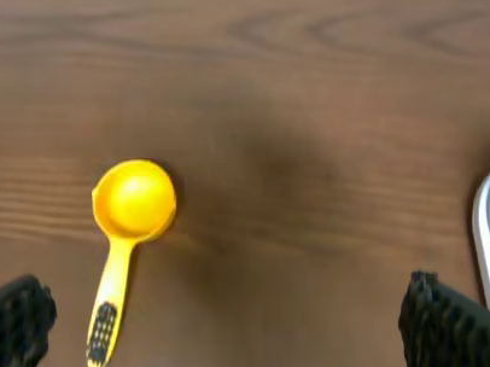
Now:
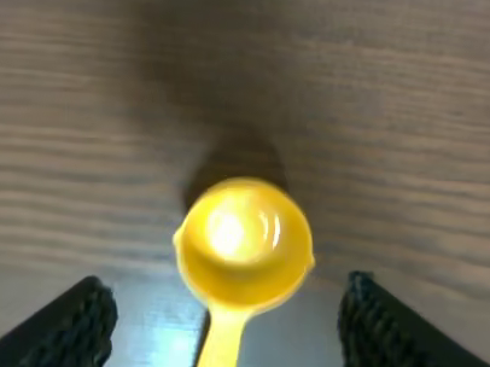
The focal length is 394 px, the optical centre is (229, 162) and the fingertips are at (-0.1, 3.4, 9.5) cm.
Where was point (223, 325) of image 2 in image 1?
[117, 251]
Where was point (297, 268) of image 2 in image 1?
[166, 211]
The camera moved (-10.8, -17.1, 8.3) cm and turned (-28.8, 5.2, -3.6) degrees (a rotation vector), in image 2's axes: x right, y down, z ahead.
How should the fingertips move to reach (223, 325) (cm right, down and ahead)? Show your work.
In image 1: (117, 251)
Lens distortion: small
Corrected for the turn = (117, 251) rotated by (28.8, -5.2, 3.6) degrees = (75, 39)
Disparity in y = 39 - 325 = -286 px
Pixels from centre = 39 - 162 = -123 px
Depth = (focal length * move down - pixels from centre * move ahead) / disparity = (394 * (-17.1) - (-123) * 8.3) / (-286) = (-6737.4 - (-1020.9)) / (-286) = -5716.5 / (-286) = 20.0 cm
Right of the camera = (x - centre x) * depth / focal length = (223 - 229) * 20.0 / 394 = -0.3 cm
Down from the camera = (y - centre y) * depth / focal length = (325 - 162) * 20.0 / 394 = 8.3 cm
Offset = (right, down, depth) - fingertips = (-0.3, 8.3, 20.0) - (-0.1, 3.4, 9.5) = (-0.2, 4.9, 10.5) cm
Is that point where the fingertips would close? no
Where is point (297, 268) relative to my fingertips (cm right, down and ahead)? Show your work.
In image 1: (166, 211)
Lens distortion: small
Corrected for the turn = (166, 211) rotated by (28.8, -5.2, 3.6) degrees = (125, -2)
Disparity in y = -2 - 268 = -270 px
Pixels from centre = -2 - 162 = -164 px
Depth = (focal length * move down - pixels from centre * move ahead) / disparity = (394 * (-17.1) - (-164) * 8.3) / (-270) = (-6737.4 - (-1361.2)) / (-270) = -5376.2 / (-270) = 19.9 cm
Right of the camera = (x - centre x) * depth / focal length = (297 - 229) * 19.9 / 394 = 3.4 cm
Down from the camera = (y - centre y) * depth / focal length = (268 - 162) * 19.9 / 394 = 5.4 cm
Offset = (right, down, depth) - fingertips = (3.4, 5.4, 19.9) - (-0.1, 3.4, 9.5) = (3.5, 2.0, 10.4) cm
Is that point where the fingertips would close? no
